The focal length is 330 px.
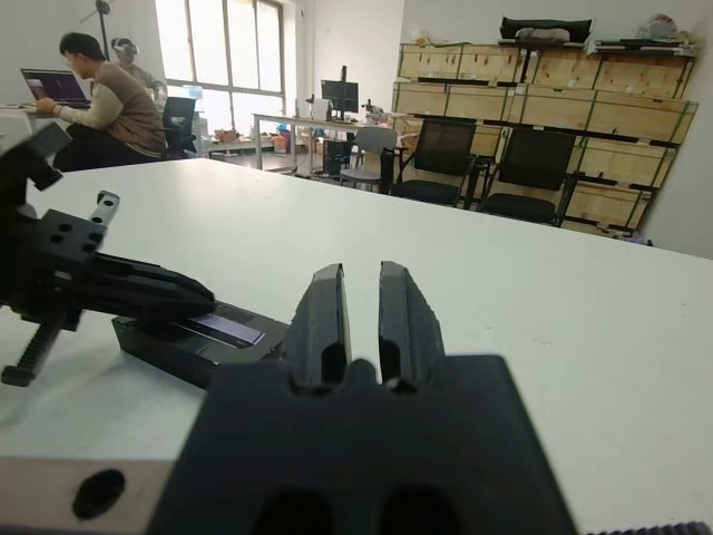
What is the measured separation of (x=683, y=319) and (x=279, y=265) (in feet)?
1.439

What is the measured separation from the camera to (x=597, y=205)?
92.67 inches

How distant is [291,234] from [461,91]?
2.860 meters

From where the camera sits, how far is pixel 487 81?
103.29 inches

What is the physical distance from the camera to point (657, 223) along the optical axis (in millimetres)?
2170

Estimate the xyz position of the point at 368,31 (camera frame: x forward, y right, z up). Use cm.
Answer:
(377.1, -0.2, 291.4)

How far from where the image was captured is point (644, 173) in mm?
2178

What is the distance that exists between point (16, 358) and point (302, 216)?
0.373 metres

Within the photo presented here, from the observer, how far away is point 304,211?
0.550m

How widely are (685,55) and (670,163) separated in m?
0.728

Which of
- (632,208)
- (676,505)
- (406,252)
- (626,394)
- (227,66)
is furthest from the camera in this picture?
(227,66)

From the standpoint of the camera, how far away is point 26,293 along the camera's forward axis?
0.179 meters

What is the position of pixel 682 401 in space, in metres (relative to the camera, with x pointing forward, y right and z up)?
(0.234, 0.228, -0.084)

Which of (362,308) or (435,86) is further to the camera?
(435,86)

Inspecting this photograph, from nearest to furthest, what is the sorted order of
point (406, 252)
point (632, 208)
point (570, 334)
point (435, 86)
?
point (570, 334), point (406, 252), point (632, 208), point (435, 86)

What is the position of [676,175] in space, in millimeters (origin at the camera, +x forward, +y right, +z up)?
(2075, 1979, 708)

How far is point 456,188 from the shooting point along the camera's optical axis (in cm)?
253.4

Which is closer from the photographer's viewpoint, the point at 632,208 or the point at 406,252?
the point at 406,252

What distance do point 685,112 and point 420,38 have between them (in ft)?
6.777

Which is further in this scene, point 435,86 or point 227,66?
point 227,66

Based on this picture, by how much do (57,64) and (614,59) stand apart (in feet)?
14.047

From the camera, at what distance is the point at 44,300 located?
186 mm

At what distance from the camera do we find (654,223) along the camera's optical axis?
7.190 ft
